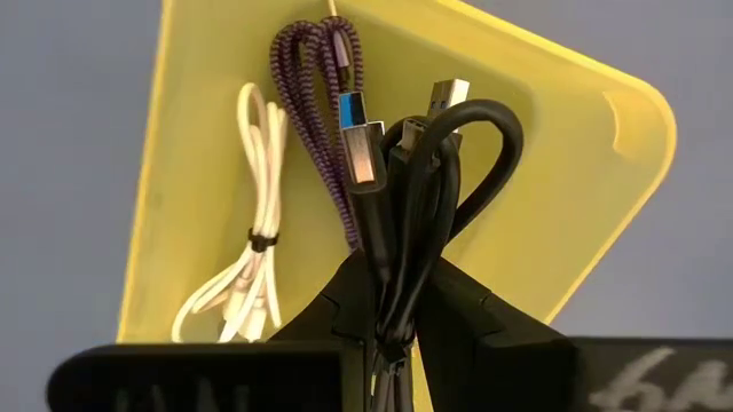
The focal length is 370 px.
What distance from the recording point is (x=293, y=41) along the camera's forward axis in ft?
0.448

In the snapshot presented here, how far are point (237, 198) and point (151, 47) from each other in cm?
7.2

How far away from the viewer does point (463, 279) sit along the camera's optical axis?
0.082 m

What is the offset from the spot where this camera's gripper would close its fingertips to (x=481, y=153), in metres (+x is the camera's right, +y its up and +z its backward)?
(0.038, 0.039, -0.046)

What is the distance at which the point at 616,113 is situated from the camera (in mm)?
100

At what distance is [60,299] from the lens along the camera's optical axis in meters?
0.215

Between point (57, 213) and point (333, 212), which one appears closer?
point (333, 212)

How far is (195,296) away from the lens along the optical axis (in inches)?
6.69

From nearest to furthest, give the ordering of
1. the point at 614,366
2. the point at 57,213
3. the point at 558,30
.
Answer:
the point at 614,366 → the point at 558,30 → the point at 57,213

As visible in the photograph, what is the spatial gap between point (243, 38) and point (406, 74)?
0.065m

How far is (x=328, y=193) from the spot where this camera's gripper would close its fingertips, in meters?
0.069

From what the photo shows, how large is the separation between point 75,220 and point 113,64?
0.286 feet

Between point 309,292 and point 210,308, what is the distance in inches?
1.88

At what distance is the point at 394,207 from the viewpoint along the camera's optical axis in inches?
3.55

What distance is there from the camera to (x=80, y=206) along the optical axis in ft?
0.621

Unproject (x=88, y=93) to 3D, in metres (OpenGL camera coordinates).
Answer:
(-0.123, 0.050, -0.166)

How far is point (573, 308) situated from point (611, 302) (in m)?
0.017

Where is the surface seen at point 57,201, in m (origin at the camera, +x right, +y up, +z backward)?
(-0.157, 0.001, -0.190)

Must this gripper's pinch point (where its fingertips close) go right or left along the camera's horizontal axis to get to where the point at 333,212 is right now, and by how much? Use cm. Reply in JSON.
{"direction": "left", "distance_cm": 2.5}

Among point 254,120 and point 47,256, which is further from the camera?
point 47,256

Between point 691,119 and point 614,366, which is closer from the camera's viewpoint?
point 614,366

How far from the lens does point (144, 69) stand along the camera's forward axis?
0.522ft

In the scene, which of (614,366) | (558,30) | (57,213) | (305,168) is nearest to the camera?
(614,366)

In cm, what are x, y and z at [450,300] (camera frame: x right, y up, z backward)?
(1.7, -1.9, -7.3)

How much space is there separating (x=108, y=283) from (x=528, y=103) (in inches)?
9.08

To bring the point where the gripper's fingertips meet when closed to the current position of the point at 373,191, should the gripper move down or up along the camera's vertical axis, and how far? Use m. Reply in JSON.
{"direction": "up", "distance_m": 0.021}

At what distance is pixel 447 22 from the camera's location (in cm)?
13.5
